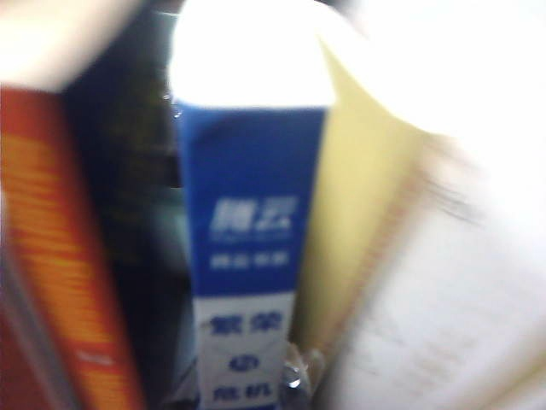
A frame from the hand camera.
What's the depth of pixel (504, 394) in this frame?
0.124 meters
Report the depth value at pixel (508, 387).
0.122 meters
Distance of pixel (530, 372) from the lens?
0.117 meters
How far would I have to move to get from pixel (530, 372) to pixel (508, 387) in a straight line?
0.009 meters
